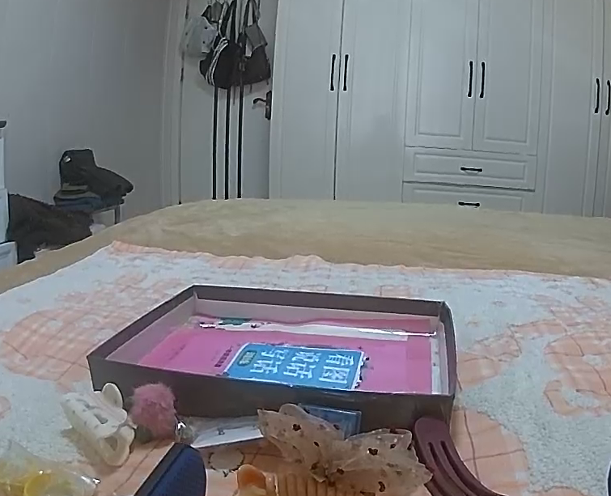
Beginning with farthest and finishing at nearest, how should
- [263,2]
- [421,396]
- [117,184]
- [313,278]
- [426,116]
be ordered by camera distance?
1. [263,2]
2. [426,116]
3. [117,184]
4. [313,278]
5. [421,396]

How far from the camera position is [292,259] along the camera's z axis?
2.861ft

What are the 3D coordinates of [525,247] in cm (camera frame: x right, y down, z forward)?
(52.2, -1.0, 110.7)

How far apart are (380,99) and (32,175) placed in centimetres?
198.6

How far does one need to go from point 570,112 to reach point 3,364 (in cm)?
304.2

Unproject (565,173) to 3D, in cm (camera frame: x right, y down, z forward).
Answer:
(154.4, -49.3, 270.2)

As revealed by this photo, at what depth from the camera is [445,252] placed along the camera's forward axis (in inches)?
39.88

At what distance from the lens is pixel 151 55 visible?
337.6 centimetres

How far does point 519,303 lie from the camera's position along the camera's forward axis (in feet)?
2.058

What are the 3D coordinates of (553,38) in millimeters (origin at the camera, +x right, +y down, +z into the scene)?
(1427, -1338, 2570)

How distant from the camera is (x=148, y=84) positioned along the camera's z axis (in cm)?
338.4

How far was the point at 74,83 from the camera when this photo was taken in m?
2.533

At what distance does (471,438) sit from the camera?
0.328m

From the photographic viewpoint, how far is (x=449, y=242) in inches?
44.75

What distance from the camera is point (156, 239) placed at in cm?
112.8

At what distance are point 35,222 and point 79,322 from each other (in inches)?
57.05

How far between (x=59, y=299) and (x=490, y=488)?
2.041 feet

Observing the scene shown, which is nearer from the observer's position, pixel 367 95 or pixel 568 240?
pixel 568 240

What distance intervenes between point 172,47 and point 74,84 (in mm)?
1207

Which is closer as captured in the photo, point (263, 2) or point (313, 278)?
point (313, 278)

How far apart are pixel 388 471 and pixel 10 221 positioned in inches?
75.32

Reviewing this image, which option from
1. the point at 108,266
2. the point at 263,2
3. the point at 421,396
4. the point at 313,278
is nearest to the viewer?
the point at 421,396

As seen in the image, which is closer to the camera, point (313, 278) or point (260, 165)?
point (313, 278)
